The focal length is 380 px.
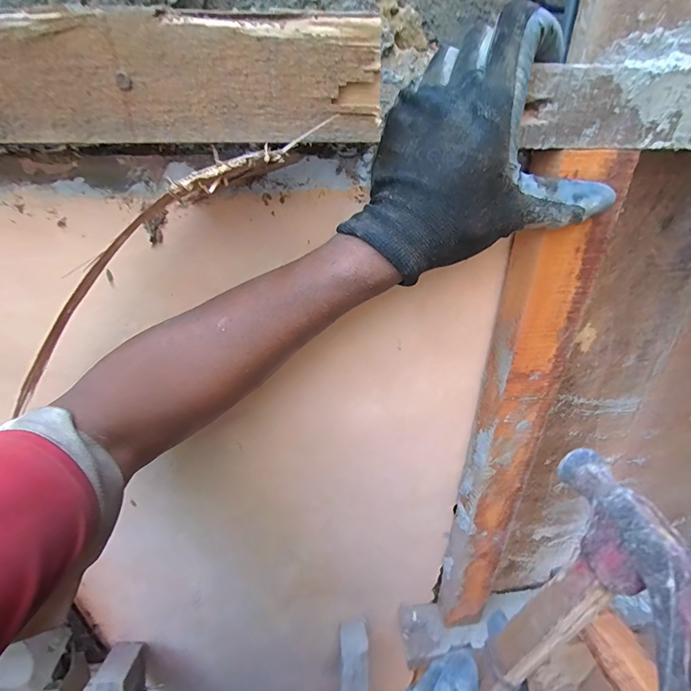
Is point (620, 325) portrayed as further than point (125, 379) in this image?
Yes

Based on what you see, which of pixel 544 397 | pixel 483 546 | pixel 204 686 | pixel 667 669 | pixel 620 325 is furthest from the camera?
pixel 204 686

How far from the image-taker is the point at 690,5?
258 millimetres

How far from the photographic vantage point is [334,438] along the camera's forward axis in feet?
1.228

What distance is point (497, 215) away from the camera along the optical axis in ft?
0.740

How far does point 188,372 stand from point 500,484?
327mm

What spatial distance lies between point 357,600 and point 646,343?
19.52 inches

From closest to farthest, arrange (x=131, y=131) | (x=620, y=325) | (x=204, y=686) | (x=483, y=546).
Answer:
(x=131, y=131), (x=620, y=325), (x=483, y=546), (x=204, y=686)

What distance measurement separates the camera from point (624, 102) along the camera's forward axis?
0.226 meters

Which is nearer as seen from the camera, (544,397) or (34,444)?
(34,444)

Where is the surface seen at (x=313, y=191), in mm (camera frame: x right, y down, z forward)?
(-23, -111, 271)

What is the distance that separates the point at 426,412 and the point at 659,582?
20.7 centimetres

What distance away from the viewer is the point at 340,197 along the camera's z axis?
0.905ft

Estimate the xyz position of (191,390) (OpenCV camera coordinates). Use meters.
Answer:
(-0.100, 0.029, 0.244)

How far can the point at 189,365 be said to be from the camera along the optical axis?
0.791 feet

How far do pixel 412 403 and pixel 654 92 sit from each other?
27.8cm

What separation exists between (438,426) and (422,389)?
1.94 inches

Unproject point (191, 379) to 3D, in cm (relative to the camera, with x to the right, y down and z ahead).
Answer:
(-9.9, 2.2, 24.2)

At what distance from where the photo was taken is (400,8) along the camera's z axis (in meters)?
0.256

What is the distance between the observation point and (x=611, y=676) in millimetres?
458

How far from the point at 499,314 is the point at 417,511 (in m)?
0.271

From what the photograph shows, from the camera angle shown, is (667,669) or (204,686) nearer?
(667,669)

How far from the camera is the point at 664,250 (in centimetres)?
34.6
